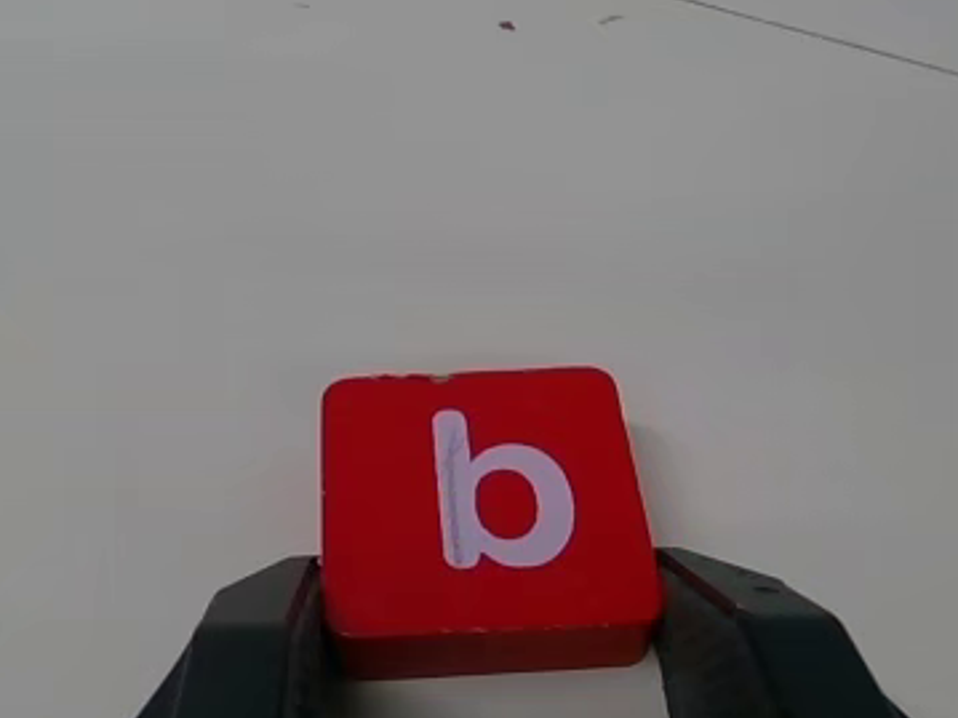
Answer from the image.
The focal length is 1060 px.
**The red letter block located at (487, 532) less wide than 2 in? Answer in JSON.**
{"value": true}

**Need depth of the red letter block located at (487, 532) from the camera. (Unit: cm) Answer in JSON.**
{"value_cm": 9.7}

